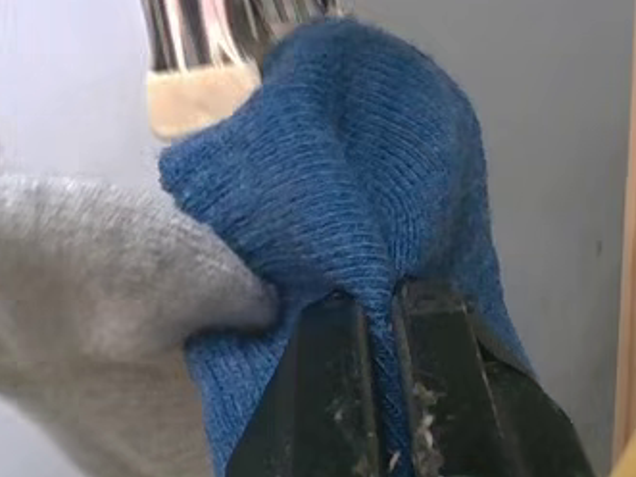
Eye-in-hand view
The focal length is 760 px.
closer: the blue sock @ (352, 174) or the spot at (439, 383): spot at (439, 383)
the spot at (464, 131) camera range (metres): 0.116
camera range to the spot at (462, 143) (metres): 0.115
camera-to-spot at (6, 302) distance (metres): 0.098
